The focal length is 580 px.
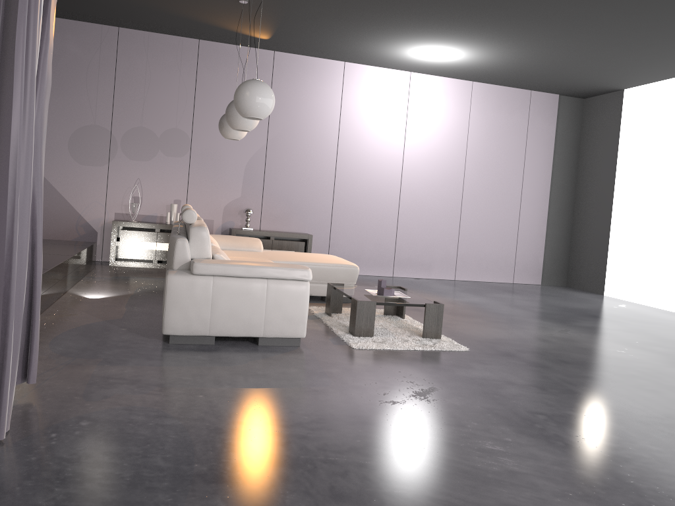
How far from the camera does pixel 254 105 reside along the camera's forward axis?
422 cm

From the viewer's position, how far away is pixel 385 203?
27.8 feet

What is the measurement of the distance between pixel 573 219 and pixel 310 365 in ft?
23.2

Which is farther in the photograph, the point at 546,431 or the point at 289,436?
the point at 546,431

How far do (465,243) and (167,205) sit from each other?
14.3 feet

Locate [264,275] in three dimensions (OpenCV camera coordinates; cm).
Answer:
(-48, 33, 380)

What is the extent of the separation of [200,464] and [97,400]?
2.63 ft

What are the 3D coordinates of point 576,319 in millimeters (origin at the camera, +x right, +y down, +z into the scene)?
(2496, 993, 6099)

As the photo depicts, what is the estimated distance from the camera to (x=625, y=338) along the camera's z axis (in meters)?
5.25

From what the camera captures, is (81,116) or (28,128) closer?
(28,128)

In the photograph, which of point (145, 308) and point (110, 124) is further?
point (110, 124)

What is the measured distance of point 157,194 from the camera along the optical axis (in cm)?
765

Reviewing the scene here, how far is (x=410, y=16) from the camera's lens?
239 inches

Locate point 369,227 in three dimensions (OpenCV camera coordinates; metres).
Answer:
(0.46, 0.05, 8.43)

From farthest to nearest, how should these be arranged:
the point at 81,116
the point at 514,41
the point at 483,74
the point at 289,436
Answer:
the point at 483,74
the point at 81,116
the point at 514,41
the point at 289,436

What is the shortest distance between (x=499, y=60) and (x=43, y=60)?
6.14 m

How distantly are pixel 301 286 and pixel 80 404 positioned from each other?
5.37 ft

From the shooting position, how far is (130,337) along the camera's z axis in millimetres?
3801

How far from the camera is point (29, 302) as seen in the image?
2.62 metres

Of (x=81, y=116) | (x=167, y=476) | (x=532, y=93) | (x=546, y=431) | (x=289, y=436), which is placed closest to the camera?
(x=167, y=476)

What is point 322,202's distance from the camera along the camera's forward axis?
27.0 ft

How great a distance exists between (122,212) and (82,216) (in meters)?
0.48

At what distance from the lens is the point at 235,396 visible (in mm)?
2822
